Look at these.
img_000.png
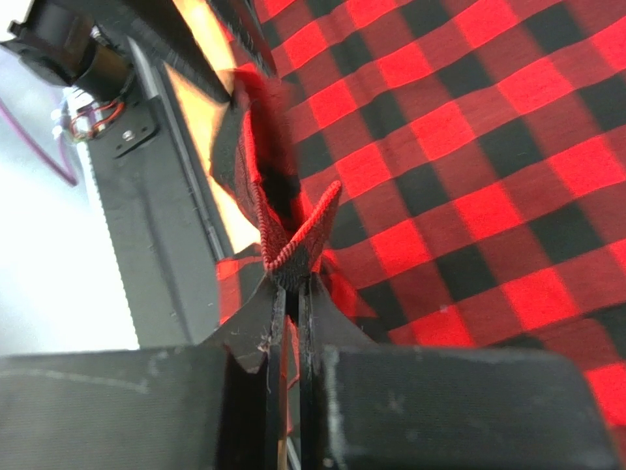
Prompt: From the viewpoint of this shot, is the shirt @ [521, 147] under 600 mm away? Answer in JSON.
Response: {"result": true}

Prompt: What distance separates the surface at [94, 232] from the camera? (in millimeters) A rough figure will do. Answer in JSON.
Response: {"result_mm": 486}

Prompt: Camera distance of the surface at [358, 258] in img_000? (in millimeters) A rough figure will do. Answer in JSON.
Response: {"result_mm": 379}

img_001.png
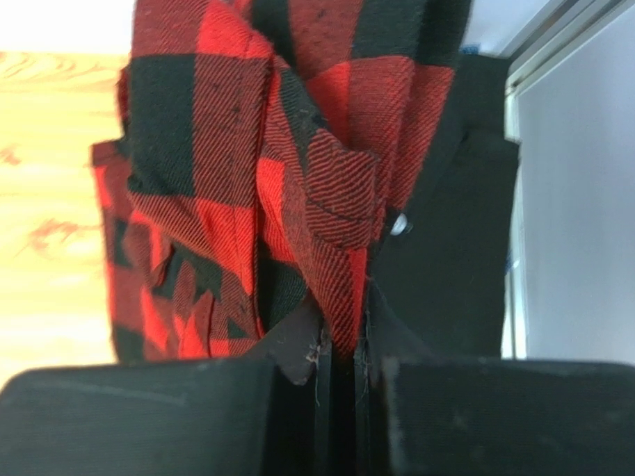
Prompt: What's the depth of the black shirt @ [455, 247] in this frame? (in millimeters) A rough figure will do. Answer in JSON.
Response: {"result_mm": 310}

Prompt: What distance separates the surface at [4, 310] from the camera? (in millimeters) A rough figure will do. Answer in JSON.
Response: {"result_mm": 366}

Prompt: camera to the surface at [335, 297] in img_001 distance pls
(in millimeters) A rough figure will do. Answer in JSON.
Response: {"result_mm": 98}

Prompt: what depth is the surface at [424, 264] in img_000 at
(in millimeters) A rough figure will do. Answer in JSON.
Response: {"result_mm": 359}

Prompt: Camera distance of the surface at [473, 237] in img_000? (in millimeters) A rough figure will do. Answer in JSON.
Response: {"result_mm": 350}

